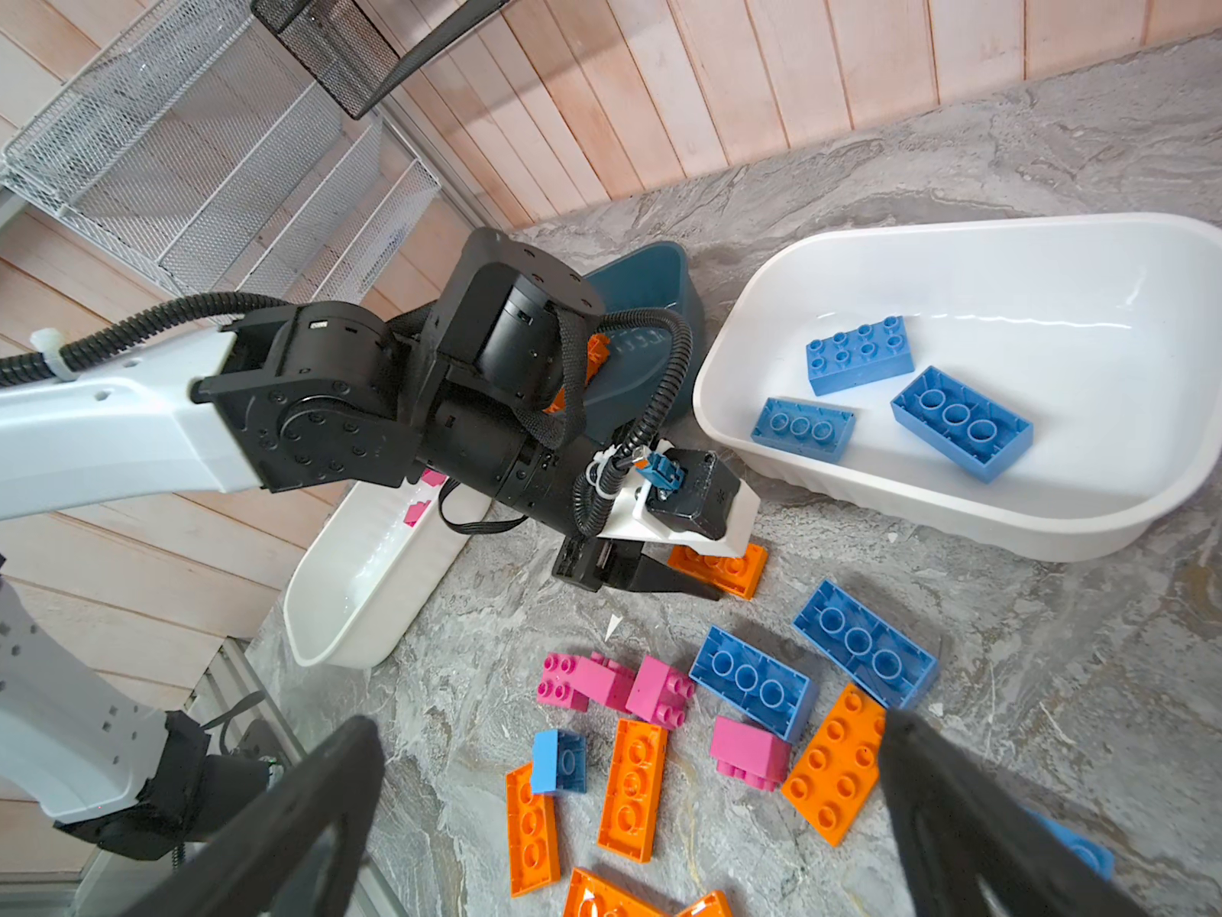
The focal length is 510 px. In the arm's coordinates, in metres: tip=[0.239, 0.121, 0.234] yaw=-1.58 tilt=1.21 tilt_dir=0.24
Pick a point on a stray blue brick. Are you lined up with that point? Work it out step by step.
Stray blue brick: pixel (810, 431)
Spot straight below the gripper: (875, 822)
Error right in the image ≈ 0.022 m (measured parallel to the ground, though from here the point appears left of the landing spot)
Error up in the image ≈ 0.206 m
Image right, in the arm's axes = (cos(yaw), sin(yaw)) = (cos(-1.58), sin(-1.58)) = (-0.009, -1.000)
Image up, in the arm's axes = (-sin(yaw), cos(yaw)) = (1.000, -0.009)
Move = error right × image right + error up × image up = 0.022 × (-0.009, -1.000) + 0.206 × (1.000, -0.009) = (0.206, -0.024) m
Goal = tip + move = (0.239, 0.121) + (0.206, -0.024) = (0.445, 0.097) m
Length of the move = √(0.206² + (-0.024)²) = 0.207 m
Lined up (within 0.02 m)? 0.207 ≥ 0.02, so no
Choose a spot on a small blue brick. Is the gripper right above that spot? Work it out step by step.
Small blue brick: pixel (867, 354)
Spot straight below the gripper: (875, 822)
Error right in the image ≈ 0.071 m
Error up in the image ≈ 0.235 m
Image right, in the arm's axes = (cos(yaw), sin(yaw)) = (cos(-1.58), sin(-1.58)) = (-0.009, -1.000)
Image up, in the arm's axes = (-sin(yaw), cos(yaw)) = (1.000, -0.009)
Move = error right × image right + error up × image up = 0.071 × (-0.009, -1.000) + 0.235 × (1.000, -0.009) = (0.234, -0.073) m
Goal = tip + move = (0.239, 0.121) + (0.234, -0.073) = (0.473, 0.048) m
Length of the move = √(0.234² + (-0.073)²) = 0.245 m
Lined up (within 0.02 m)? 0.245 ≥ 0.02, so no
